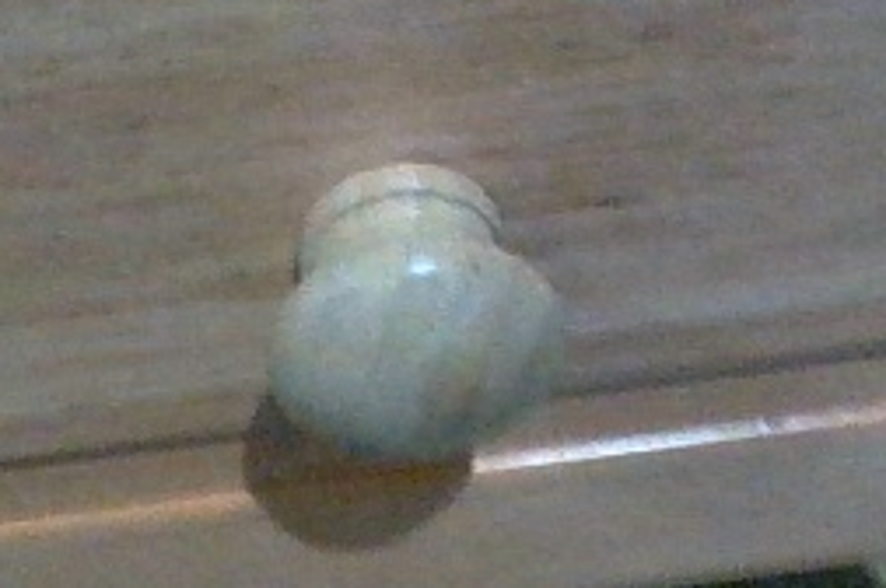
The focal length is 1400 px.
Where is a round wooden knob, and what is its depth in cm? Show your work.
Location: (414, 344)
Edges: (387, 457), (461, 180)
Size in pixels = sqrt((461 - 387)^2 + (457 - 180)^2) = 287 px
Physical size: about 2.4 cm
Distance from the camera = focal length * physical size / size in pixels = 1400 * 2.4 / 287 = 11.7 cm
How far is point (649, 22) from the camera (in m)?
0.109
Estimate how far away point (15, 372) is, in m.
0.133
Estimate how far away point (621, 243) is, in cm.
12.9
